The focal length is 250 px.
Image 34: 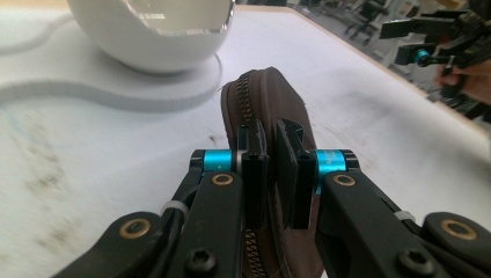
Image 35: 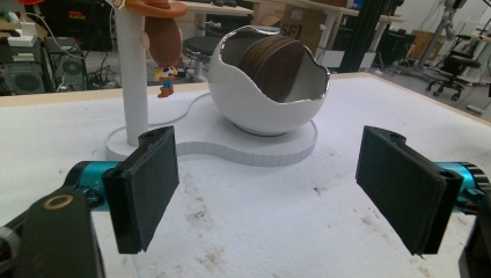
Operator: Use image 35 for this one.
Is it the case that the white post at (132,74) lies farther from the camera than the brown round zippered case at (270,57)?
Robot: nope
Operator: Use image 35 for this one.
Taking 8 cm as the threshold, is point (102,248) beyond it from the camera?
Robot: yep
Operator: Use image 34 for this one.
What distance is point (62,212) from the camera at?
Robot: approx. 14.3 cm
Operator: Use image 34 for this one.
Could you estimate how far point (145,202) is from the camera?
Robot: approx. 16.4 cm
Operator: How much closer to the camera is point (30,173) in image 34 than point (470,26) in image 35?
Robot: 306.3 cm
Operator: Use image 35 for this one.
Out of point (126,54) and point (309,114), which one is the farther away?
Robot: point (309,114)
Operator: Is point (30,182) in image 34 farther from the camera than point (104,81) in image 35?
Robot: nope
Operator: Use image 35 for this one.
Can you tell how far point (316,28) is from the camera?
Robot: approx. 246.0 cm
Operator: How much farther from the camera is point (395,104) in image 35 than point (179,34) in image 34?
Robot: 32.3 cm
